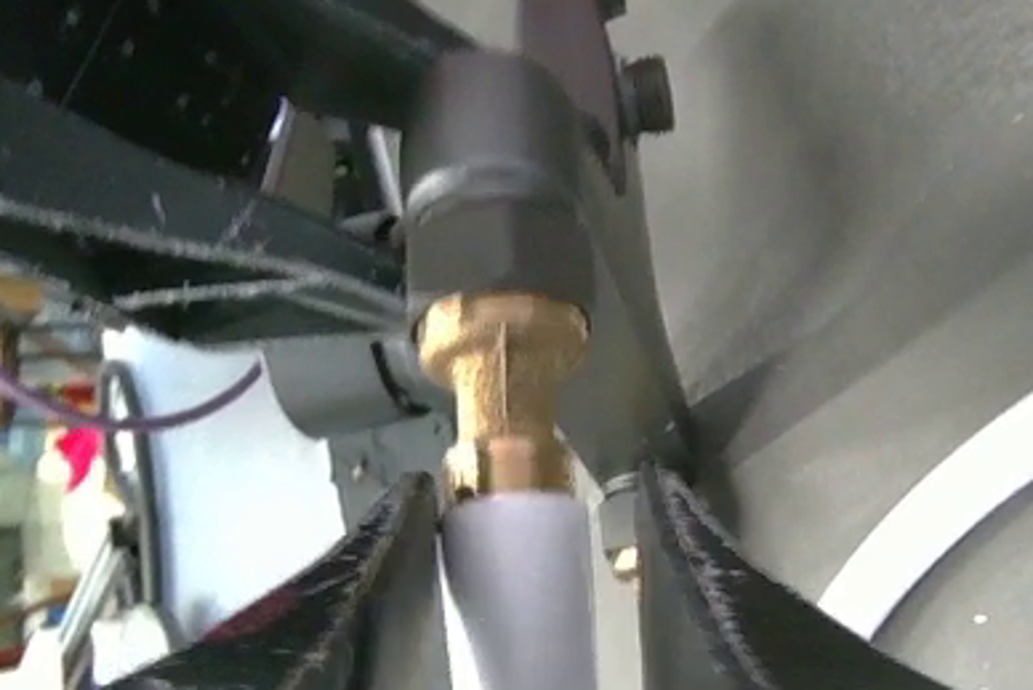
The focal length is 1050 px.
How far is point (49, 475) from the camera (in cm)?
466.8
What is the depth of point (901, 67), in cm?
24.7
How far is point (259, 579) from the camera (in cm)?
62.4
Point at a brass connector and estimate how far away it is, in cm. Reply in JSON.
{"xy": [501, 350], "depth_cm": 15.0}
